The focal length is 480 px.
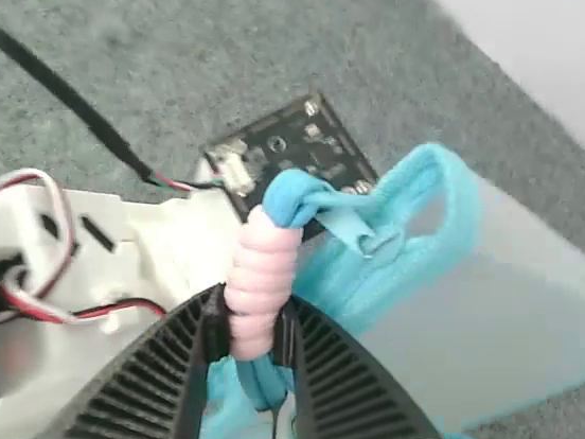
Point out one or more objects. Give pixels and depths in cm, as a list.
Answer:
- plain pale wall [529, 38]: 40.8 cm

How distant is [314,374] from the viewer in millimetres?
99

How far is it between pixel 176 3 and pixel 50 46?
102 mm

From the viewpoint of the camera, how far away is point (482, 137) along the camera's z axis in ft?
1.362

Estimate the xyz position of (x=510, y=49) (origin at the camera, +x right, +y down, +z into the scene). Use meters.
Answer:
(0.190, -0.148, 0.424)

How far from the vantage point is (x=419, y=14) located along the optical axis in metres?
0.434

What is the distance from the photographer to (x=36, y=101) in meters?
0.341

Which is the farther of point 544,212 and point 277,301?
point 544,212

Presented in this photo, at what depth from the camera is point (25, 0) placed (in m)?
0.358

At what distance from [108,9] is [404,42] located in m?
0.244

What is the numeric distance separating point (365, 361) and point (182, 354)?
4.0 cm

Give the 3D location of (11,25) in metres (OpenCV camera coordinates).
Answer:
(-0.206, -0.141, 0.350)

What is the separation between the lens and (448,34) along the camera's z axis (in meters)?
0.435

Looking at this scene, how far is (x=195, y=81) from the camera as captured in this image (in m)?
0.372

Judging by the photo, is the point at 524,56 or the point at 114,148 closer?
the point at 114,148

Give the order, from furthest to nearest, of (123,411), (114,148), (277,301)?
(114,148) > (277,301) > (123,411)

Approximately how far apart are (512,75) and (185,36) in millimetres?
287

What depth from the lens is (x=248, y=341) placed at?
123 millimetres
